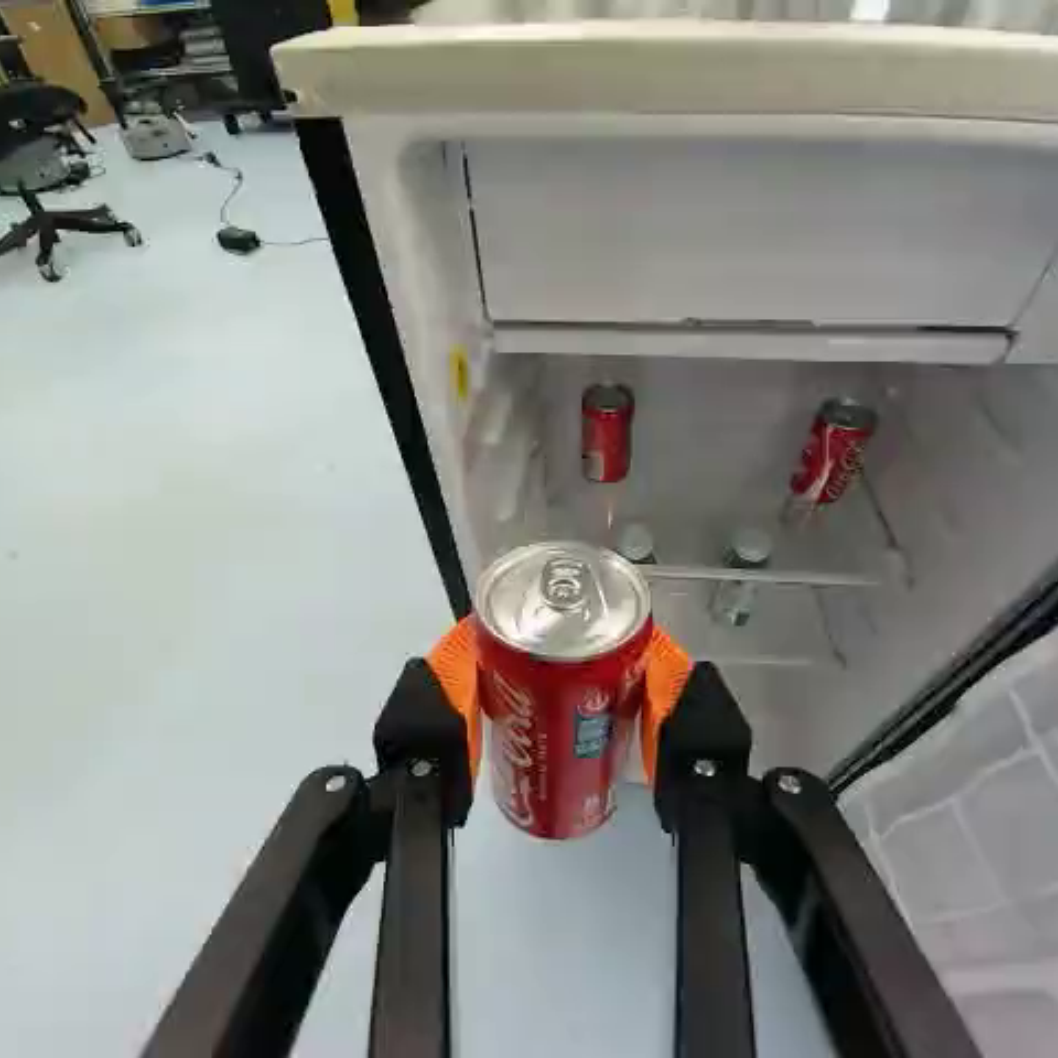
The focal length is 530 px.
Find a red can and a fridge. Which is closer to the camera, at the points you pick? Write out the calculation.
Red can: at (843, 428), depth ≈ 51.8 cm
Fridge: at (966, 219), depth ≈ 26.4 cm
Depths: 26.4 < 51.8
Closer: fridge
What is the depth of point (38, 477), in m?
1.226
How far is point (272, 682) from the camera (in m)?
0.882
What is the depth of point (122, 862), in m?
0.705
